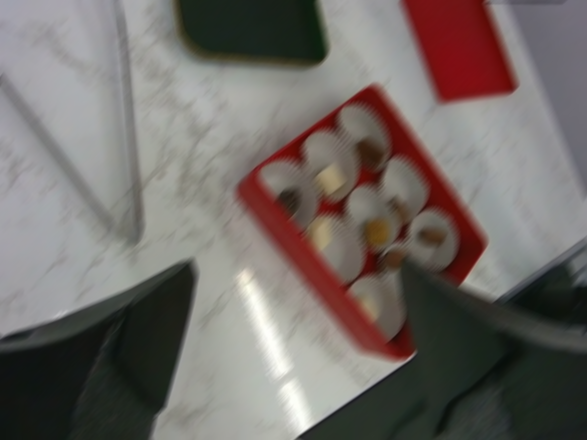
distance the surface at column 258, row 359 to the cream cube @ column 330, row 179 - 21.1 cm
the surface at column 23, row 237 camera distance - 30.1 cm
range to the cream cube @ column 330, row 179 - 41.7 cm
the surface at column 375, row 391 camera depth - 41.2 cm
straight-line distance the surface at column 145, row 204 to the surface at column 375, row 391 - 32.5 cm
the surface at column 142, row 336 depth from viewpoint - 9.9 cm
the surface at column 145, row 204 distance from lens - 34.7 cm
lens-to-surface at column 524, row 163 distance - 61.7 cm
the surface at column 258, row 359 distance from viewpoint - 36.6 cm
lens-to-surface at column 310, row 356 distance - 38.9 cm
